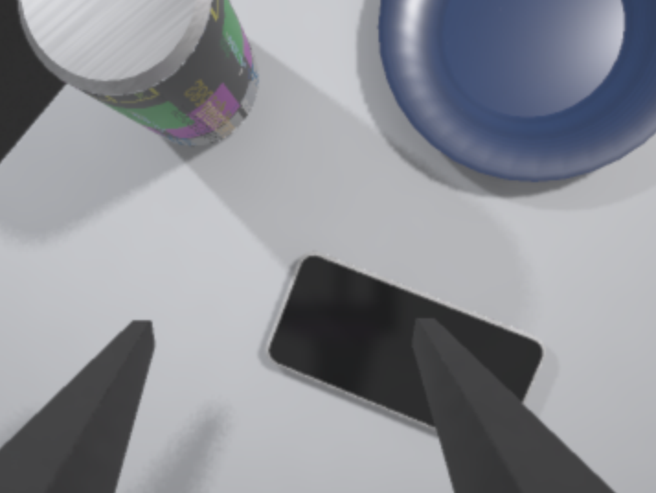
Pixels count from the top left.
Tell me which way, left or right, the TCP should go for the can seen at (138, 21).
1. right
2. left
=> 2
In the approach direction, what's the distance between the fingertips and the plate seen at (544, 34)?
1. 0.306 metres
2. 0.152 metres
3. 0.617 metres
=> 2
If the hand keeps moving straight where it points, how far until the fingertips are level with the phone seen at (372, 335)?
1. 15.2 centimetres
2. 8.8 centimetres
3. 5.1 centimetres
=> 2
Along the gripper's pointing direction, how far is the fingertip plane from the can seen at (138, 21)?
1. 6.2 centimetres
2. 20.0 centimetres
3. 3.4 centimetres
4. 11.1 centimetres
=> 1
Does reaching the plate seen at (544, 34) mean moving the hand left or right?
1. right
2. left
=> 1
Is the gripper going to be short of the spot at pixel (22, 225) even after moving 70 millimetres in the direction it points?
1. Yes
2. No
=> 1
